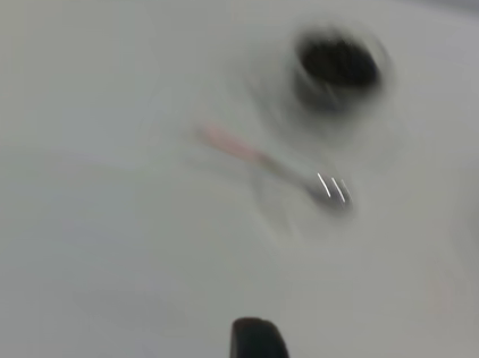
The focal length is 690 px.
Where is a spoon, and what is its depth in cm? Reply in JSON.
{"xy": [328, 192], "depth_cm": 60.8}
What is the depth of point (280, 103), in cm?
65.4
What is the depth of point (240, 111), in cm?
64.4
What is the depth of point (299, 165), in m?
0.619
